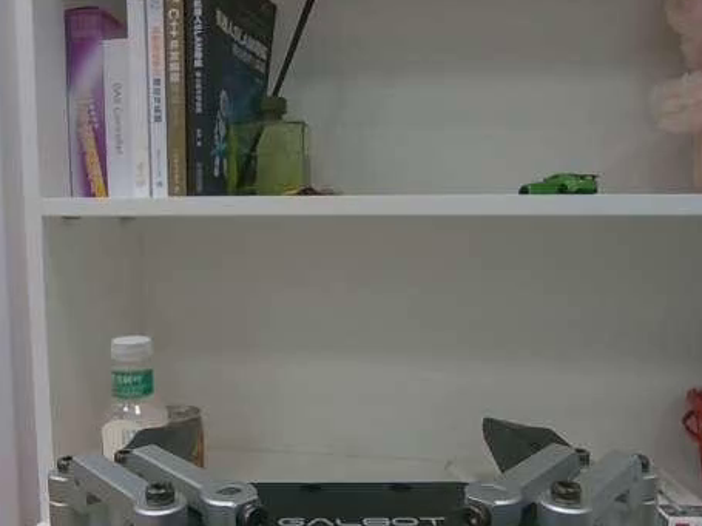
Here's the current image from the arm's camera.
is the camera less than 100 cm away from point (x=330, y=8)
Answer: yep
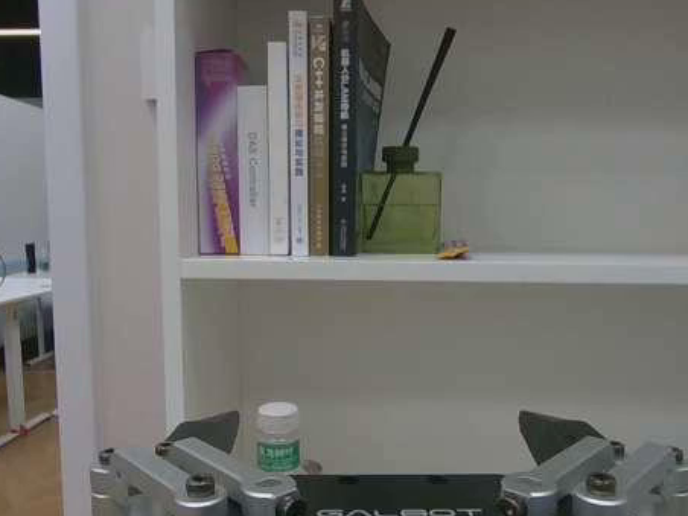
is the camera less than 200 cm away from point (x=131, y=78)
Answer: yep
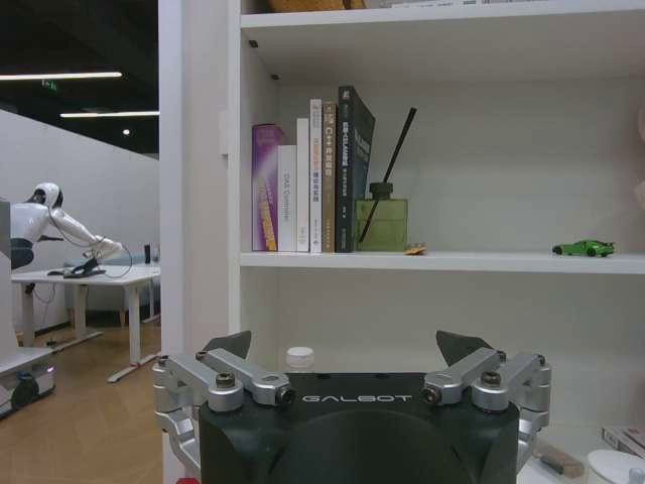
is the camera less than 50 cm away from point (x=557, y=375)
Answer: nope
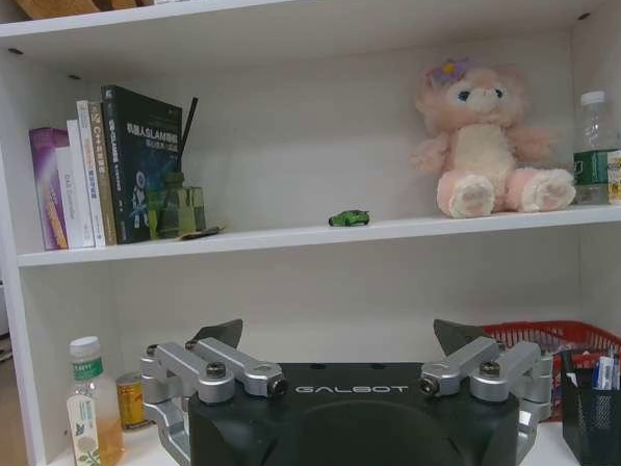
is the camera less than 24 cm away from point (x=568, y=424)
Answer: nope
